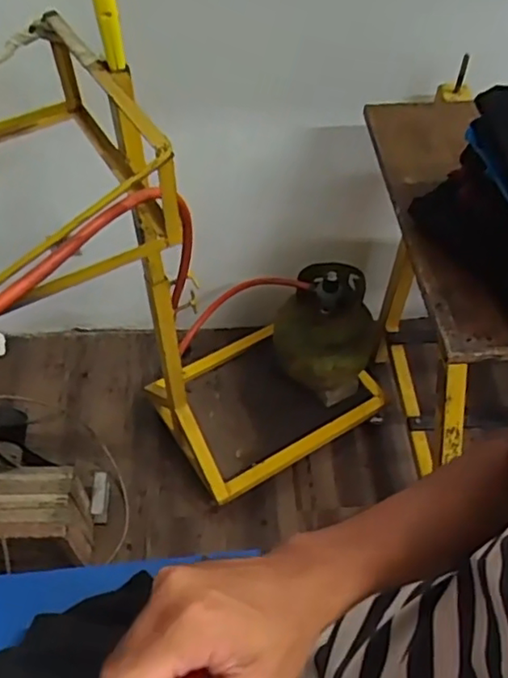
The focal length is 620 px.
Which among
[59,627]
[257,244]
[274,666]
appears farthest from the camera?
[257,244]

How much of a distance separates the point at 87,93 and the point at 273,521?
3.587 feet

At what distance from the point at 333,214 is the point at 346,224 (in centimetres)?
4.6

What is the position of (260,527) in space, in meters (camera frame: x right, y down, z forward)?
(0.017, 0.491, 1.579)

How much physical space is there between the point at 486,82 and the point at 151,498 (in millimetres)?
1233

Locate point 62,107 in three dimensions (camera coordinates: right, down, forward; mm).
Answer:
(-300, -361, 992)

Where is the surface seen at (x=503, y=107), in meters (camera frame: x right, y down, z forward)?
(0.350, -0.323, 0.892)

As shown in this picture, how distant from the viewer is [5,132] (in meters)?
0.980

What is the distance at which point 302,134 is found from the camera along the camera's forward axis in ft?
4.700

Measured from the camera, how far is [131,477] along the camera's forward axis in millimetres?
1594

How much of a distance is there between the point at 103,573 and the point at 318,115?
1.058m

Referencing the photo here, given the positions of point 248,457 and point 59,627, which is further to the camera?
point 248,457

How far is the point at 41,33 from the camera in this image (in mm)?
914

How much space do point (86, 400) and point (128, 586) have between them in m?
1.146

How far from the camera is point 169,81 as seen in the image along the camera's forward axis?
1.222 meters

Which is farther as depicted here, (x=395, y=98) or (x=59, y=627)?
(x=395, y=98)

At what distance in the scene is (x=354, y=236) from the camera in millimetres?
1731

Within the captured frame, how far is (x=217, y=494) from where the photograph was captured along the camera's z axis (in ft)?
4.884

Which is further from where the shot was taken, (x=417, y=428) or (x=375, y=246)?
(x=375, y=246)

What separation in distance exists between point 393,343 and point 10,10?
1151 millimetres

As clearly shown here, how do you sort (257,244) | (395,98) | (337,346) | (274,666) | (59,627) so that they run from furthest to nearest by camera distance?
(257,244) → (337,346) → (395,98) → (59,627) → (274,666)

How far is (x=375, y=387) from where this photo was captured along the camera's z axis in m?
1.675

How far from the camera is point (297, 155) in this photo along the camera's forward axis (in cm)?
148.3
